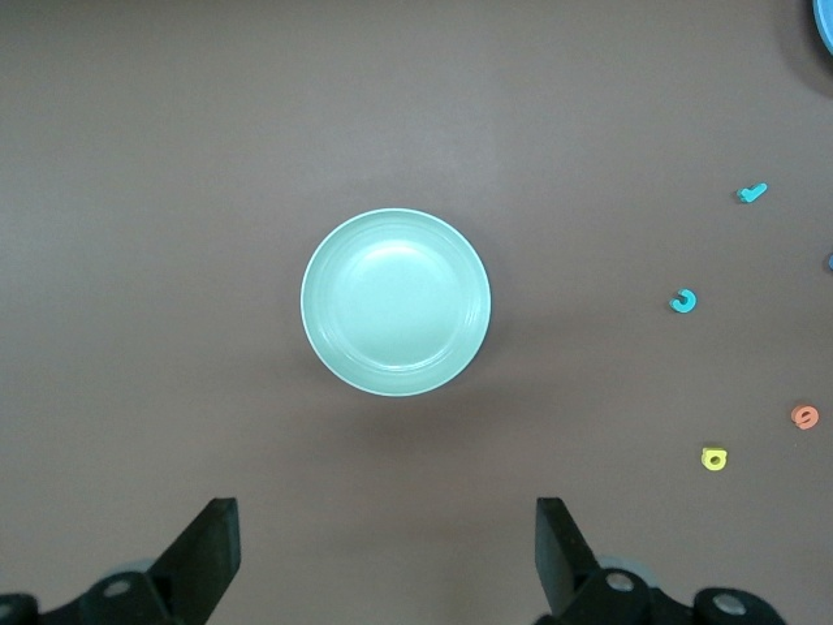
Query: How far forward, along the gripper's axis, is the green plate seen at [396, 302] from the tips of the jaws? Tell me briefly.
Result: Roughly 0.386 m ahead of the tips.
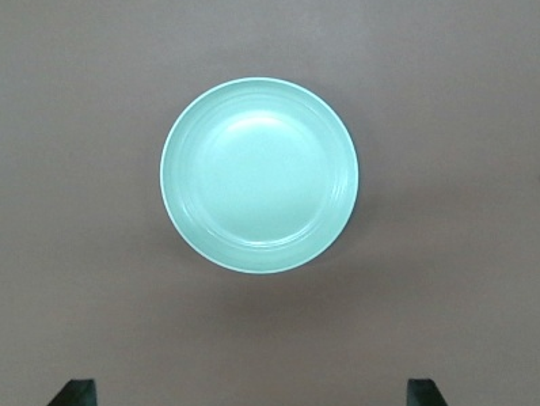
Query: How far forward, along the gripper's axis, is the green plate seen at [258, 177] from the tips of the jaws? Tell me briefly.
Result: Roughly 0.385 m ahead of the tips.
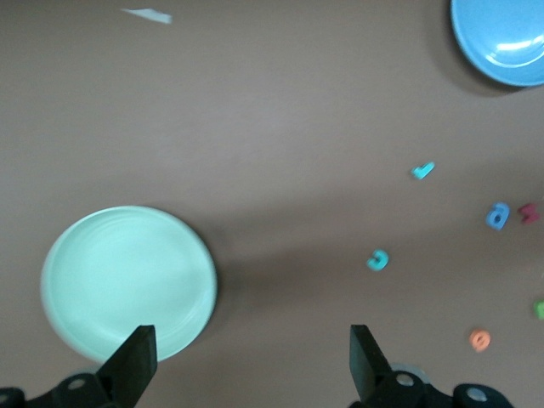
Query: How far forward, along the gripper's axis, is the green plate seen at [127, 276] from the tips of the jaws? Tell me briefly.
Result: Roughly 0.241 m ahead of the tips.
